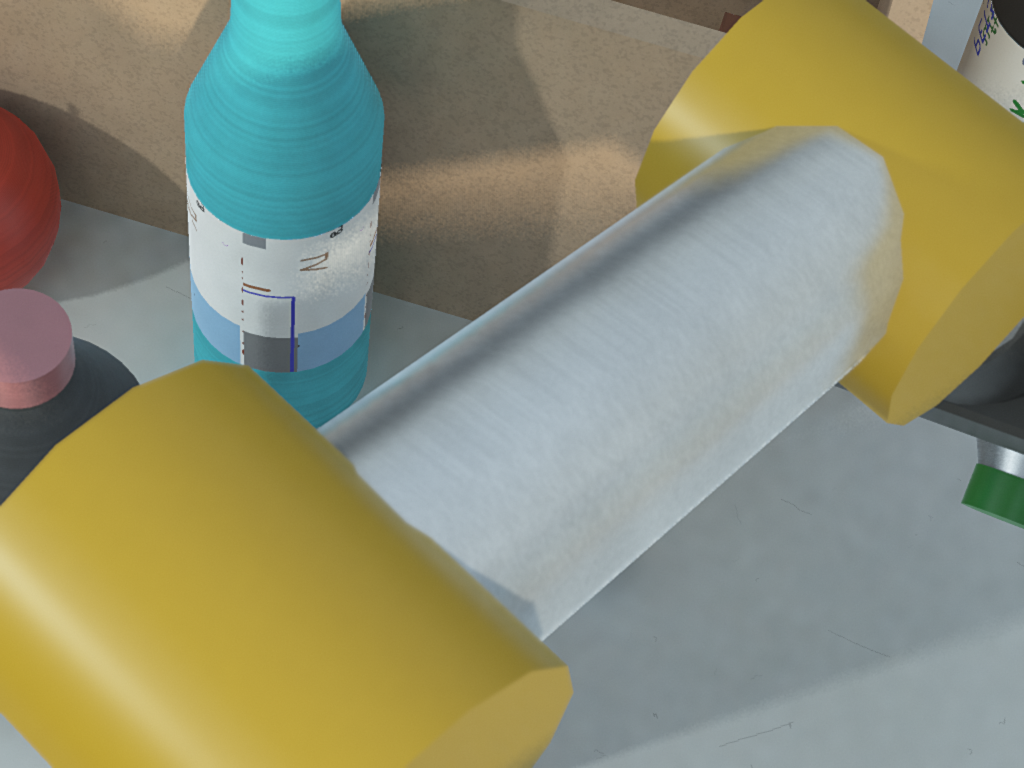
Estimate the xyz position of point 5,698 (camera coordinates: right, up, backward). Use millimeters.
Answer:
(-78, -48, -376)

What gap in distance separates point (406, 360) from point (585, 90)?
149 millimetres

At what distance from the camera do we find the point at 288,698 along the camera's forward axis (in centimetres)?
35.0

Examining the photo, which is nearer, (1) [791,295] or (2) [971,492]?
(1) [791,295]

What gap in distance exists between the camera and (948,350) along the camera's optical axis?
1.687 feet

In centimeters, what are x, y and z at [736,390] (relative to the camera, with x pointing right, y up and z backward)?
(4.1, -0.1, -44.6)

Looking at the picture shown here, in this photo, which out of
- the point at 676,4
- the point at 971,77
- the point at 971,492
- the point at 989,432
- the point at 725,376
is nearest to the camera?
the point at 725,376

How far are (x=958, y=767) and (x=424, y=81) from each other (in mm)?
279

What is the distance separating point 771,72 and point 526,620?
15.4 centimetres

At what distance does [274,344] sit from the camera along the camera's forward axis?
790 mm

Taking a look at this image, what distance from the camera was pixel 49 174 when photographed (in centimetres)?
82.7

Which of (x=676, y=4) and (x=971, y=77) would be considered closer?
(x=971, y=77)

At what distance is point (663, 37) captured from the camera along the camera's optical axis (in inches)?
28.52

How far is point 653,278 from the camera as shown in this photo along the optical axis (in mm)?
446

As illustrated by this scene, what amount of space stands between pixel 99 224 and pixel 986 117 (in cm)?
44.7

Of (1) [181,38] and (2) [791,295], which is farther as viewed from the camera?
(1) [181,38]

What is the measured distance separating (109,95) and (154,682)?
1.622 ft

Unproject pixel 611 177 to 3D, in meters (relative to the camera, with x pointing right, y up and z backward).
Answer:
(0.032, 0.066, -0.780)

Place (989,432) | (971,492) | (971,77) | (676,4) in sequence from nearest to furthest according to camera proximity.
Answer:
(989,432) → (971,492) → (971,77) → (676,4)

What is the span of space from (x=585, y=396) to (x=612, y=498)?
18mm

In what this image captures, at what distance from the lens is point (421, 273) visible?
855mm

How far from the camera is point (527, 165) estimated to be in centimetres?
78.8

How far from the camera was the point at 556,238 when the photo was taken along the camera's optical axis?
815mm
